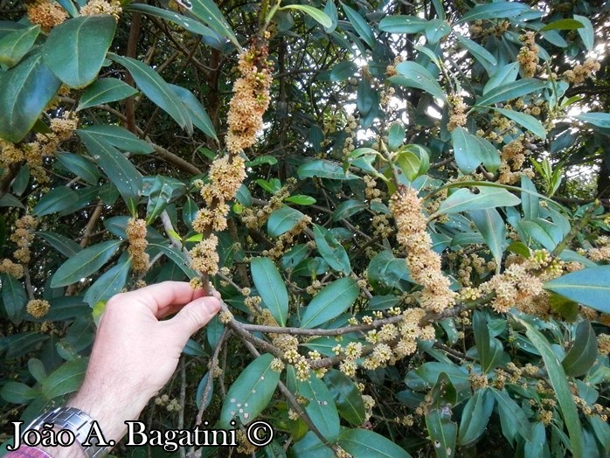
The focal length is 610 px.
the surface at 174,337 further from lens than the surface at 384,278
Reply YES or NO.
NO
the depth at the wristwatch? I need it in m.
approx. 0.530 m
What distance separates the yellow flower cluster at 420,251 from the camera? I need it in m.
approx. 0.537 m
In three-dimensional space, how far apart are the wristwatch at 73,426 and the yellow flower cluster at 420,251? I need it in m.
approx. 0.339 m
